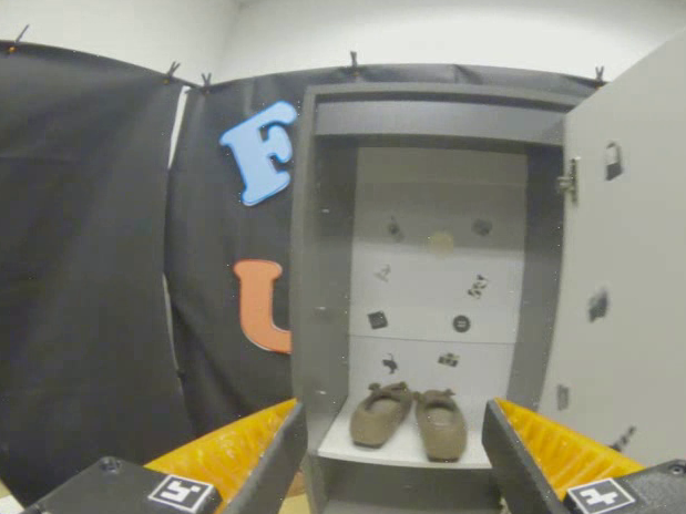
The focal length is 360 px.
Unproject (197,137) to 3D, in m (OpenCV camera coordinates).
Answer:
(-0.498, -0.452, 1.062)

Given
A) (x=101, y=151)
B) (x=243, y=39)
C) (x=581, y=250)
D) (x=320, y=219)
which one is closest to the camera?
(x=581, y=250)

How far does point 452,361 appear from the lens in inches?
27.93

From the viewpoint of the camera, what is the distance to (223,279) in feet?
3.473

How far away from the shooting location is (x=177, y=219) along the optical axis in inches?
41.95

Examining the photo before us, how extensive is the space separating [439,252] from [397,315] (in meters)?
0.176

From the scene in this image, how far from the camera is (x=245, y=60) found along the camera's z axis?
44.90 inches

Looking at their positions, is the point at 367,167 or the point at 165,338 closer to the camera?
the point at 367,167

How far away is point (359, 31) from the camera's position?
1013 mm

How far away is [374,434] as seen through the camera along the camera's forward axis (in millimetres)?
503

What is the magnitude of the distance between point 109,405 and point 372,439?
2.830ft

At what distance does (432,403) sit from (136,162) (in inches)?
43.13

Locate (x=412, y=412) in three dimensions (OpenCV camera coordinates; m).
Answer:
(0.126, 0.346, 0.620)

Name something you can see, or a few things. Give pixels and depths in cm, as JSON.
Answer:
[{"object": "low shelf", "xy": [399, 451], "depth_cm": 49.5}, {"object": "shoe cabinet", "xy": [327, 307], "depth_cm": 60.4}]

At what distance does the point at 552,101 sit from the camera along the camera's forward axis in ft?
1.312

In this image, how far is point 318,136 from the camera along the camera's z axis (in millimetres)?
513

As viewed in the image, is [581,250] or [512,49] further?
[512,49]

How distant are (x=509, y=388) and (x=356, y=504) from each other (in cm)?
43.9
